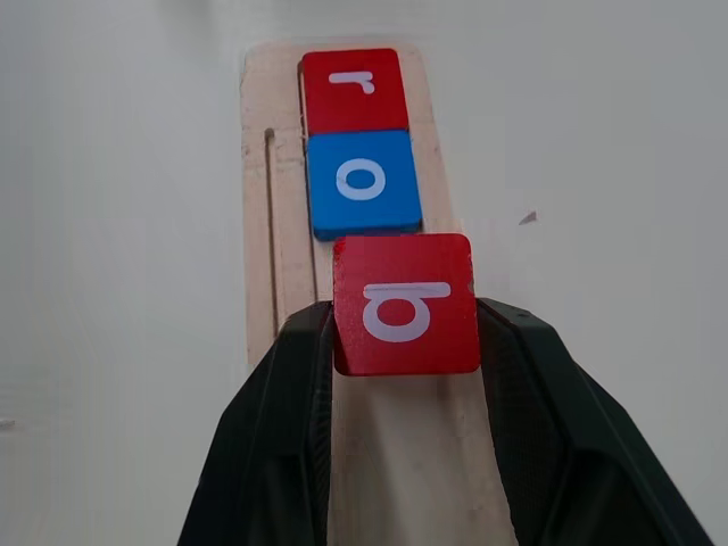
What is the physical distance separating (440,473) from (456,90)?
118mm

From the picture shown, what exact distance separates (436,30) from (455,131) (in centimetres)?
4.3

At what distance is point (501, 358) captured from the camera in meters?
0.085

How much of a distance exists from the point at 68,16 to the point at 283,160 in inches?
3.88

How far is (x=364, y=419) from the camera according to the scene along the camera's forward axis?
0.113 metres

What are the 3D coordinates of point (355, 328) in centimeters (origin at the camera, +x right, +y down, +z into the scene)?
(-0.1, 1.2, 9.5)

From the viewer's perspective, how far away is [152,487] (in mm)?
114

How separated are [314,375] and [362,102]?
0.308ft

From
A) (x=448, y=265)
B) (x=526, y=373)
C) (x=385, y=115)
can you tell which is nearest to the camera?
(x=526, y=373)

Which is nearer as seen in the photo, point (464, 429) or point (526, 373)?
point (526, 373)

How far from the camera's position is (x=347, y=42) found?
6.13 inches

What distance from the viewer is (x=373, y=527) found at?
10.6cm

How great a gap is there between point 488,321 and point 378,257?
27mm

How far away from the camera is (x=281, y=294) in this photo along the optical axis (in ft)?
0.415

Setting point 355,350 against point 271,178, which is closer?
point 355,350

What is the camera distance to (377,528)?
106mm

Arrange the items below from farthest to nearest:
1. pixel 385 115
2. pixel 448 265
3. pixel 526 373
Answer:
1. pixel 385 115
2. pixel 448 265
3. pixel 526 373

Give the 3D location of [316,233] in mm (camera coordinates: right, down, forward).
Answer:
(-11, -11, 124)

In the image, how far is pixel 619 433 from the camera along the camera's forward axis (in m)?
0.061

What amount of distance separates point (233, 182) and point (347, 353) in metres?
0.071

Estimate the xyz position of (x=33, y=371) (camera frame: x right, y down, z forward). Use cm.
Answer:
(-8.9, 2.7, 12.3)

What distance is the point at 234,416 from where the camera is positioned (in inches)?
2.58

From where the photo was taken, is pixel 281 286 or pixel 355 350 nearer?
pixel 355 350
